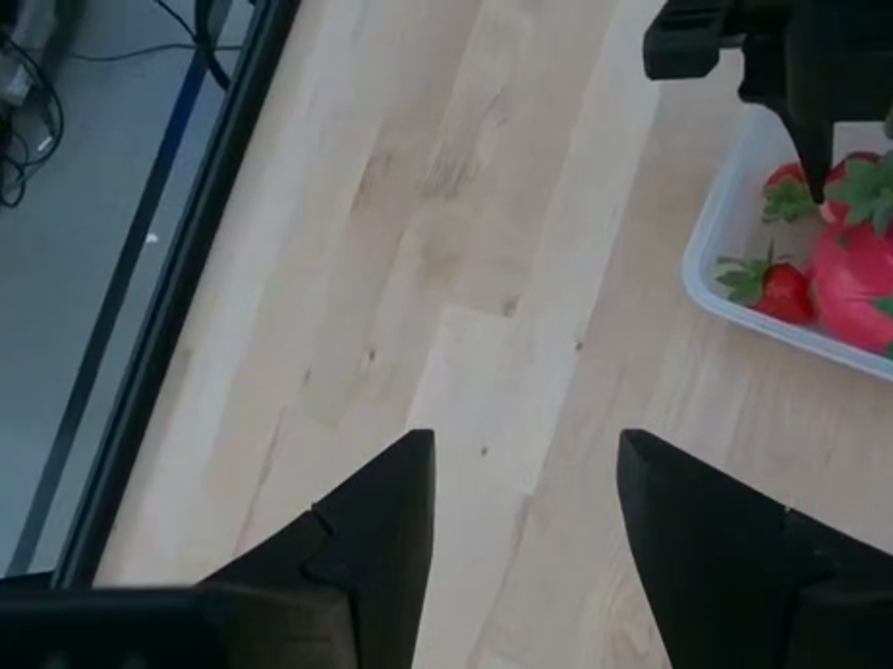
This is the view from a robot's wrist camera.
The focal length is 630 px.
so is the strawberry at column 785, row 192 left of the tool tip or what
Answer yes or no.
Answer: No.
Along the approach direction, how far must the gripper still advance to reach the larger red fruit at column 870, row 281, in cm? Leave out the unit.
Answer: 17.5
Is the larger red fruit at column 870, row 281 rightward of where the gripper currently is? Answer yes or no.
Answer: Yes.
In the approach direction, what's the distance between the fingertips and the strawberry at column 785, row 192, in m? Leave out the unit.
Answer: 0.245
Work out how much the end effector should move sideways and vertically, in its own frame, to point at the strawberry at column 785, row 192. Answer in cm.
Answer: 15.5 right, then 2.3 up
